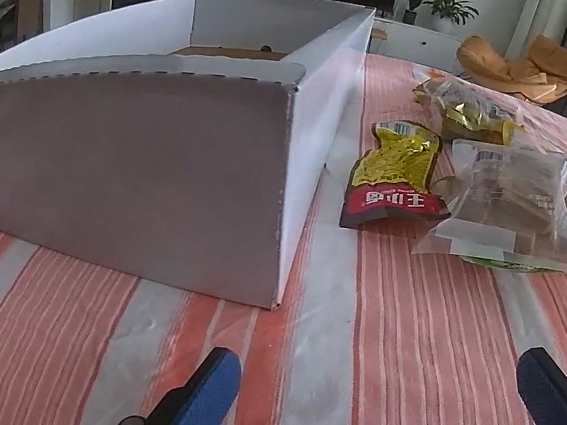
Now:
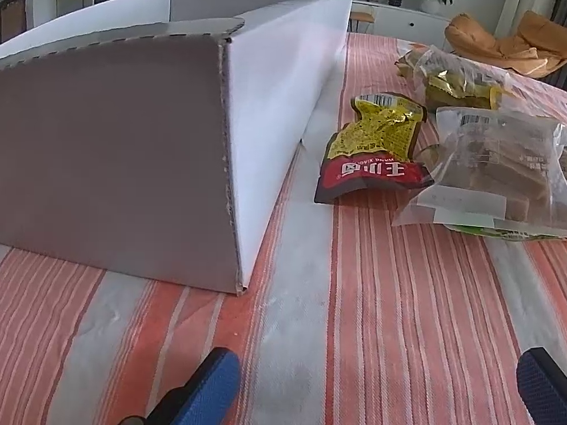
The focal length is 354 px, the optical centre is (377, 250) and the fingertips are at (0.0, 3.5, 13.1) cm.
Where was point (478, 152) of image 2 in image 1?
[491, 188]
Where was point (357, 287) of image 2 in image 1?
[380, 308]
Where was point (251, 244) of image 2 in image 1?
[286, 264]
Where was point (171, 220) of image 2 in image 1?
[217, 239]
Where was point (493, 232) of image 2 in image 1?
[501, 264]
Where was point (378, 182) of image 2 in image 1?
[399, 212]
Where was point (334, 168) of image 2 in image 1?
[358, 196]
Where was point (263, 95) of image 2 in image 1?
[308, 129]
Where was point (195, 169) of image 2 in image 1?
[249, 198]
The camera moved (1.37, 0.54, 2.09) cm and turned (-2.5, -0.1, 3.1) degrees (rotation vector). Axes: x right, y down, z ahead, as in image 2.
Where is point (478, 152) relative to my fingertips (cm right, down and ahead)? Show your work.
Match in image 1: (491, 188)
Lens distortion: too large to triangulate
Estimated depth ≈ 22.3 cm
Right of the camera ≈ 6.7 cm
Down from the camera ≈ -6.5 cm
From the fingertips = (right, down, depth) - fingertips = (6.7, -6.5, 22.3) - (0.0, 3.5, 13.1) = (6.7, -10.0, 9.2) cm
Between the fingers? no
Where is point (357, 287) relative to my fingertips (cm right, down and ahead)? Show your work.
Match in image 1: (380, 308)
Lens distortion: small
Without the rotation = (380, 308) rotated by (2.5, 0.1, -3.1) degrees = (383, 292)
Disparity in x = 383 - 357 = 26 px
Pixels from centre = 383 - 377 = 6 px
Depth = (focal length × move right - pixels from centre × move ahead) / disparity = (354 × 1.37 - 6 × 2.09) / 26 = (484.98 - 12.54) / 26 = 472.44 / 26 = 18.2 cm
Right of the camera = (x - centre x) × depth / focal length = (357 - 377) × 18.2 / 354 = -1.0 cm
Down from the camera = (y - centre y) × depth / focal length = (287 - 250) × 18.2 / 354 = 1.9 cm
From the fingertips = (right, down, depth) - fingertips = (-1.0, 1.9, 18.2) - (0.0, 3.5, 13.1) = (-1.0, -1.6, 5.1) cm
Between the fingers? no
